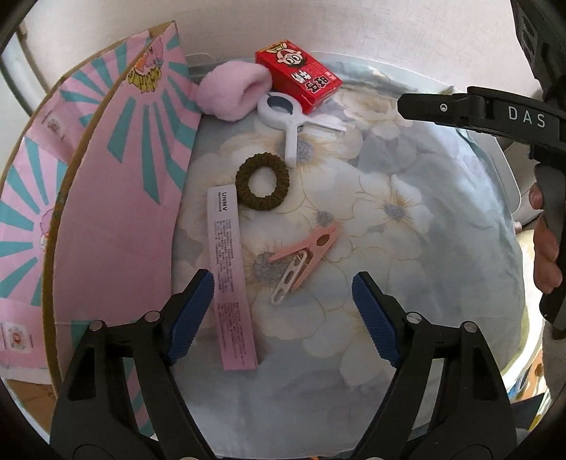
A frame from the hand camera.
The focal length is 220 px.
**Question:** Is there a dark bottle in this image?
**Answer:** no

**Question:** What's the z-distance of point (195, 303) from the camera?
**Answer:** 90 millimeters

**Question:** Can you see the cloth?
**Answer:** yes

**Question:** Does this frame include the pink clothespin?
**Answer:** yes

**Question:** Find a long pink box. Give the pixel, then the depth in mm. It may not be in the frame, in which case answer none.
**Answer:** (230, 269), 135 millimeters

